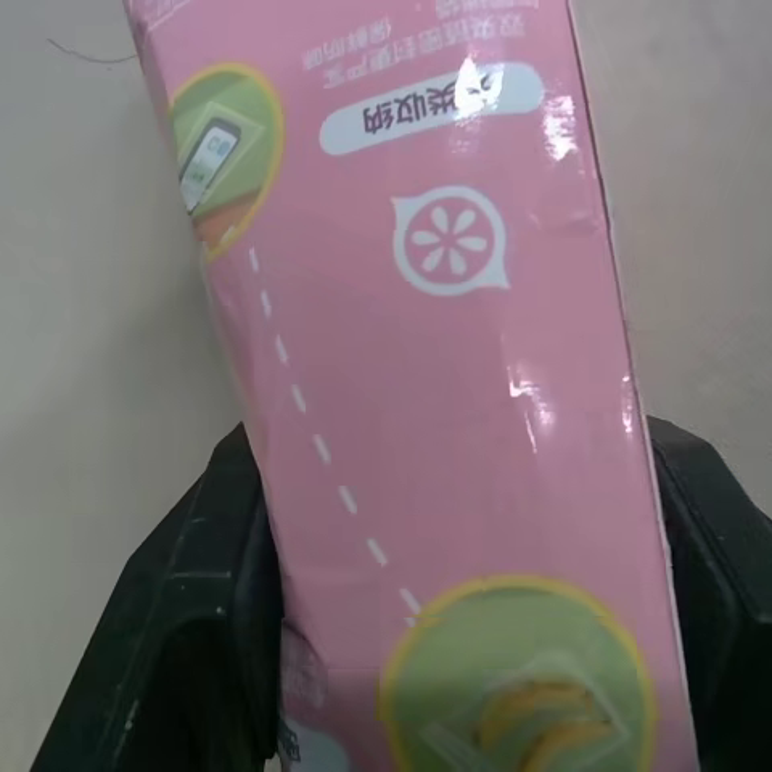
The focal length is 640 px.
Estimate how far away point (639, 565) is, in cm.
5.9
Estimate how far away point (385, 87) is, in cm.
6.3
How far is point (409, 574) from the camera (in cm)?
6.0
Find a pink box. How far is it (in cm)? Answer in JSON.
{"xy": [430, 401], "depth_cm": 6.1}
